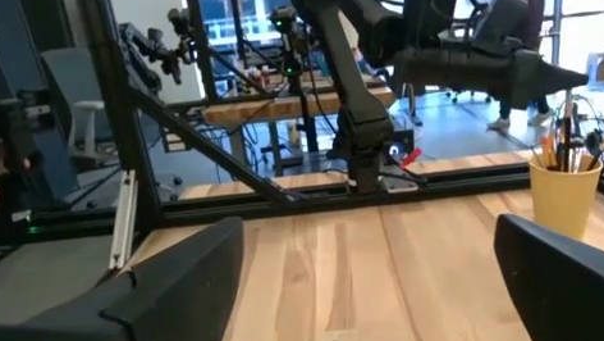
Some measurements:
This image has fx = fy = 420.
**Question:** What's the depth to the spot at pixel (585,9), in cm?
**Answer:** 393.4 centimeters

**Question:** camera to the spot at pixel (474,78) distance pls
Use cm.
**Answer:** 44.6 centimeters

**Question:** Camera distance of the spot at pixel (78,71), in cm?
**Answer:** 279.0 centimeters

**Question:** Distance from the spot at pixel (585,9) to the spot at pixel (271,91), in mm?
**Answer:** 3888 millimeters

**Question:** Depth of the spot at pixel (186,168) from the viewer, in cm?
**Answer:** 253.0 centimeters

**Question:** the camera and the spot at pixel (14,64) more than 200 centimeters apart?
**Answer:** Yes

